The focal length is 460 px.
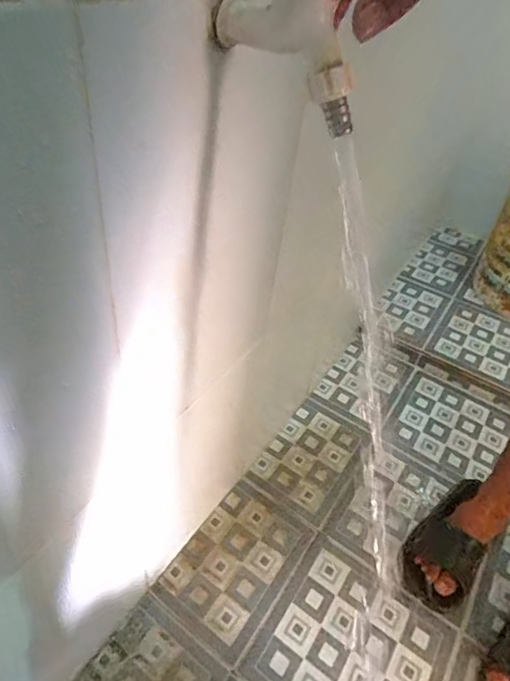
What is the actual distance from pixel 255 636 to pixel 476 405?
0.668 metres

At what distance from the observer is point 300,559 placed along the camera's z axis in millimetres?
780

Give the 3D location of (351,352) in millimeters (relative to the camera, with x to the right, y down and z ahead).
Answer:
(229, 28, 1122)

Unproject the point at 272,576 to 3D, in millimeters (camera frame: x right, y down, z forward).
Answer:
(27, 376, 754)

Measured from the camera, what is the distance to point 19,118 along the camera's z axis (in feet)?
0.830

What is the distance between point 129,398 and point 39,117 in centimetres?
27.8

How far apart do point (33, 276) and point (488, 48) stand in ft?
3.810

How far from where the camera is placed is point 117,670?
64.6 cm

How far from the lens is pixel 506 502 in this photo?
2.519ft

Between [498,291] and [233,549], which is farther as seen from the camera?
[498,291]

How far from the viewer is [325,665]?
0.683 metres

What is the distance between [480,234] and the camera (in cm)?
140.0

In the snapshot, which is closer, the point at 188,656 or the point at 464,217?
the point at 188,656

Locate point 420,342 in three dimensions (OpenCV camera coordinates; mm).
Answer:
(389, 3, 1111)

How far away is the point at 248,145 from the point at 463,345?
0.876 meters

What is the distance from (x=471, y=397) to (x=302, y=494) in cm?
46.7

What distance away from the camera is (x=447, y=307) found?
1194 mm

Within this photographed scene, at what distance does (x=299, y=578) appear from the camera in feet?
2.491

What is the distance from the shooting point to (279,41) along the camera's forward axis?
0.268m

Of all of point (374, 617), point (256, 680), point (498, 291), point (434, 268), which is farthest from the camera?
point (434, 268)

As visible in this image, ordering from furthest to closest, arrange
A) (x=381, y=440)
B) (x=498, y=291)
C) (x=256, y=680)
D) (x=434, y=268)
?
(x=434, y=268)
(x=498, y=291)
(x=381, y=440)
(x=256, y=680)

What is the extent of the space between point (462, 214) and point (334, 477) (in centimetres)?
89.1

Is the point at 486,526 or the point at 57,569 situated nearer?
the point at 57,569
